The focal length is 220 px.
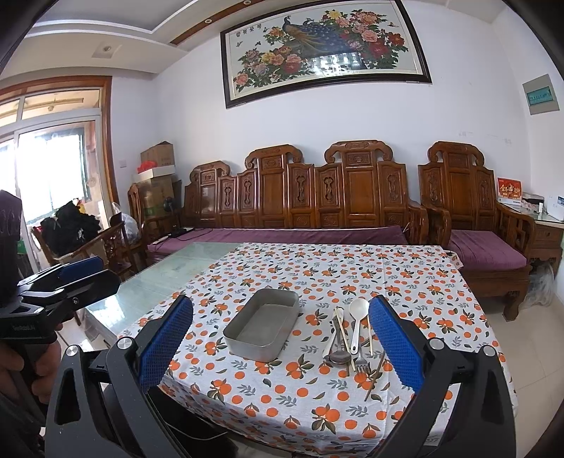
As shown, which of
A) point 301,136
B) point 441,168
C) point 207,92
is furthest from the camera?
point 207,92

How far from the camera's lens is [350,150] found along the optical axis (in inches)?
58.00

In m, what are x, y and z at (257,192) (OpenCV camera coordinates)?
(-0.202, -0.387, 1.829)

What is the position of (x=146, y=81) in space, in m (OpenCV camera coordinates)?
(-1.752, -2.040, 1.866)

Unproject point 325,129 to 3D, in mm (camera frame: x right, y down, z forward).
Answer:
(349, -854, 1532)

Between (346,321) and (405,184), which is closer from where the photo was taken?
(346,321)

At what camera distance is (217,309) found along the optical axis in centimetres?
60.5

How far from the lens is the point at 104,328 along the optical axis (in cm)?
52.2

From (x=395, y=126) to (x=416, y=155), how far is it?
26.6 cm

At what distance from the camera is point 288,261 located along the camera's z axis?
34.64 inches

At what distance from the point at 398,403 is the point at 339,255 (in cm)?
65.7

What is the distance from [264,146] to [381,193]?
1.04 metres

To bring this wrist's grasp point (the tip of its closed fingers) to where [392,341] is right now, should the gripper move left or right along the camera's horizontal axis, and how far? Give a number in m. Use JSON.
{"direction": "right", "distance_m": 0.052}

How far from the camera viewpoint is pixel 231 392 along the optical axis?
32.8 cm

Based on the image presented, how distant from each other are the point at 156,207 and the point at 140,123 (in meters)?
1.19

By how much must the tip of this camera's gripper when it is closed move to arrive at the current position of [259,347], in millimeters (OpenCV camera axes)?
(-42, 178, 257)

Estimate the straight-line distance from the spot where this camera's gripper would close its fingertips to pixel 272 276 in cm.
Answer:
65.1

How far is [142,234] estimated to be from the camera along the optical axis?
1767mm

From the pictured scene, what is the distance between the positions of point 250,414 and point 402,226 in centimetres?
149.0

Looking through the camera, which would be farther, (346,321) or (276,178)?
(276,178)

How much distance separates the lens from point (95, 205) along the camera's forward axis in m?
1.84

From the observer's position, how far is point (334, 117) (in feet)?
4.83

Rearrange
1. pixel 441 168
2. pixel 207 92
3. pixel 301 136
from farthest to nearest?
pixel 207 92
pixel 301 136
pixel 441 168

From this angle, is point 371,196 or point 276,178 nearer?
point 371,196

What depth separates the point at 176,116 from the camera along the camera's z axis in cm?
202.1

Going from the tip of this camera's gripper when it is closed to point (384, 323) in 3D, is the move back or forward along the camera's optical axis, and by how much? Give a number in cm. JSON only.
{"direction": "back", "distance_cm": 3.5}

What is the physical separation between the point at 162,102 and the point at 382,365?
3.10m
